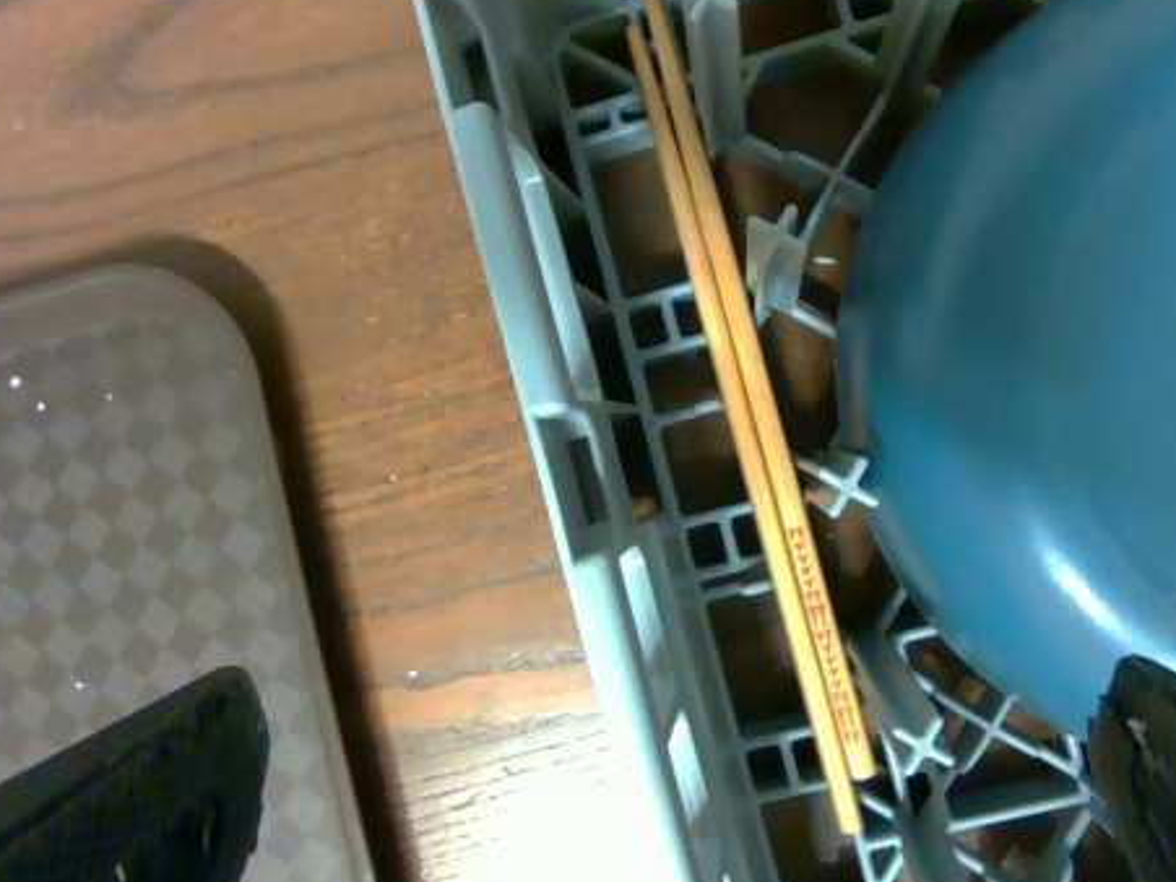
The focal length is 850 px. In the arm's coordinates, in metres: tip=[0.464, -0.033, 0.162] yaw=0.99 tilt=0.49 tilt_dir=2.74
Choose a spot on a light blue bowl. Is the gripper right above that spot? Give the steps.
Light blue bowl: pixel (1174, 305)
Where the gripper would land: (720, 577)
Error right in the image ~ 0.089 m
Error up in the image ~ 0.061 m
Image right, in the arm's axes = (cos(yaw), sin(yaw)) = (cos(0.99), sin(0.99)) = (0.549, 0.836)
Image up, in the arm's axes = (-sin(yaw), cos(yaw)) = (-0.836, 0.549)
Move = error right * image right + error up * image up = 0.089 * (0.549, 0.836) + 0.061 * (-0.836, 0.549) = (-0.002, 0.108) m
New position = tip + move = (0.464, -0.033) + (-0.002, 0.108) = (0.462, 0.075) m
Distance to move = sqrt((-0.002)**2 + 0.108**2) = 0.108 m
Lined up (within 0.02 m)? 0.108 >= 0.02, so no
